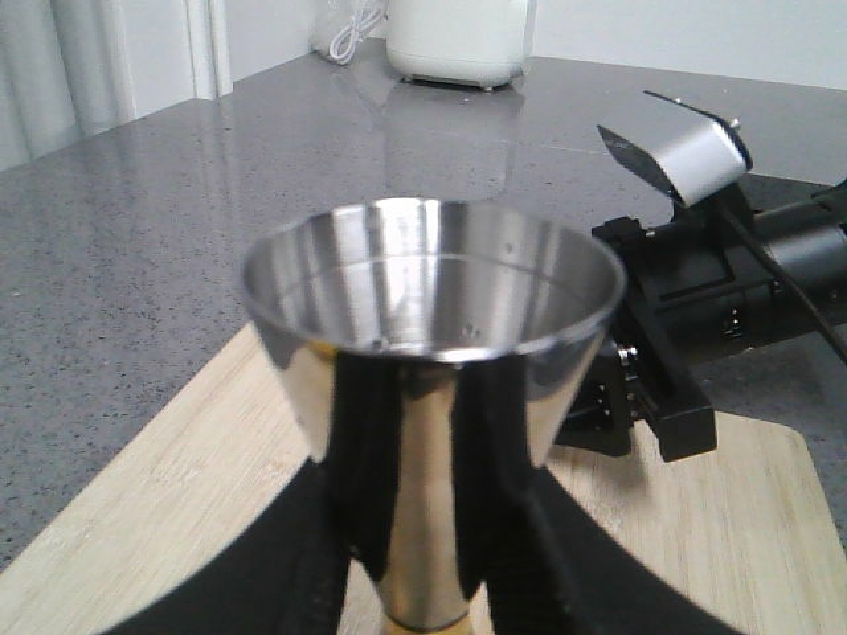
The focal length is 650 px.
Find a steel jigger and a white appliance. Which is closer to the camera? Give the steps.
Steel jigger: pixel (433, 330), depth ~ 10.7 cm
White appliance: pixel (474, 42), depth ~ 91.2 cm
Comparison: 10.7 < 91.2
Closer to the camera: steel jigger
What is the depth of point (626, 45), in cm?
121.2
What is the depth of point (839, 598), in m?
0.230
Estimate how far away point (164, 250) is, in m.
0.456
